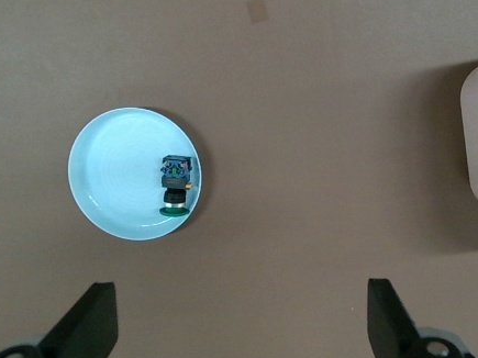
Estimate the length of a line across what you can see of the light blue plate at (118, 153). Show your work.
Physical span ≈ 18.4 cm
Edge pixels: (134, 108), (134, 239)
Apparent span = 239 − 108 = 131 px
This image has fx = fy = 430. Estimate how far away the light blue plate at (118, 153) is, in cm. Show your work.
Depth = focal length × physical span ÷ apparent span = 430 × 18.4 ÷ 131 = 60.4 cm
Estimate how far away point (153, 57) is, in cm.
57.2
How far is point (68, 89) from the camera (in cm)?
58.5
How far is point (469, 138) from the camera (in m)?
0.516
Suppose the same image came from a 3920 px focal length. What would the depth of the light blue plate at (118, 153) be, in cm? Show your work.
Depth = focal length × physical span ÷ apparent span = 3920 × 18.4 ÷ 131 = 550.6 cm
